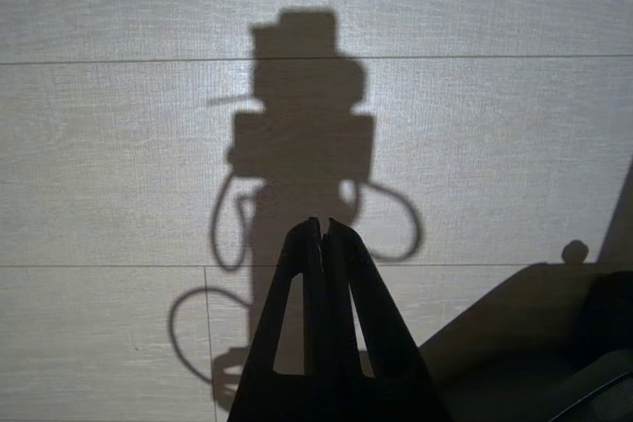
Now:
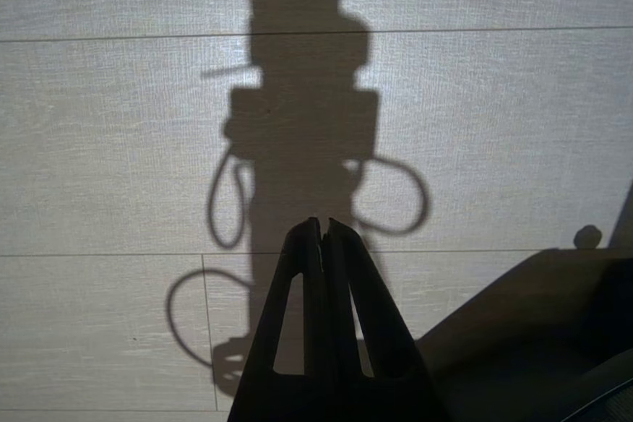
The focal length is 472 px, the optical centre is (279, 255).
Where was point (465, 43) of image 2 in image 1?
[454, 69]
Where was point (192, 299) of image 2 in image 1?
[194, 310]
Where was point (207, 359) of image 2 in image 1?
[206, 372]
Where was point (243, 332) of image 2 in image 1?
[242, 343]
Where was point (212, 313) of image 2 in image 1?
[213, 324]
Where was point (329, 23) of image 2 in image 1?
[327, 49]
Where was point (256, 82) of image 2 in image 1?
[257, 107]
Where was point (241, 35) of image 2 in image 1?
[245, 60]
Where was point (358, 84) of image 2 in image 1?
[354, 108]
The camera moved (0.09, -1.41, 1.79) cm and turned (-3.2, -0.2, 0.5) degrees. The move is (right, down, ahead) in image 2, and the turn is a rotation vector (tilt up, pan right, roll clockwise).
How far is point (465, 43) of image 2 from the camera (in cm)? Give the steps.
In image 1: (454, 69)
Lens distortion: small
Corrected for the turn = (454, 69) rotated by (3.2, 0.2, -0.5) degrees = (458, 36)
Parallax in x = 458 − 465 = -7 px, too small to triangulate
Estimated depth ≈ 38.5 cm
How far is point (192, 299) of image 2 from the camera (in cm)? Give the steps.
In image 1: (194, 310)
Lens distortion: small
Corrected for the turn = (194, 310) rotated by (3.2, 0.2, -0.5) degrees = (196, 284)
Parallax in y = 284 − 299 = -15 px
Pixels from centre = 284 − 255 = 29 px
Depth = (focal length × move down − pixels from centre × move ahead) ÷ parallax = (472 × (-1.41) − 29 × 1.79) ÷ (-15) = (-665.52 − 51.91) ÷ (-15) = -717.43 ÷ (-15) = 47.8 cm
